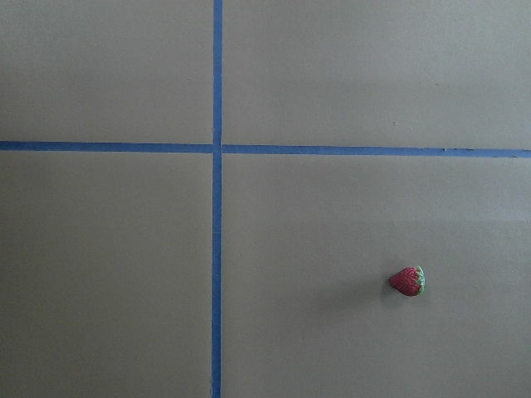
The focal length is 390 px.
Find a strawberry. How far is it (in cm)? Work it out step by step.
Pixel: (408, 281)
Edges: (390, 283), (424, 280)
Size in pixels = √((424 - 390)² + (283 - 280)²) = 34 px
Actual size ≈ 3.6 cm
Depth = focal length × actual size / size in pixels = 390 × 3.6 / 34 = 41.3 cm
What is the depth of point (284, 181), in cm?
43.7
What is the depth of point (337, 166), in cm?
44.3
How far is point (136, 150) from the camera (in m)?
0.42
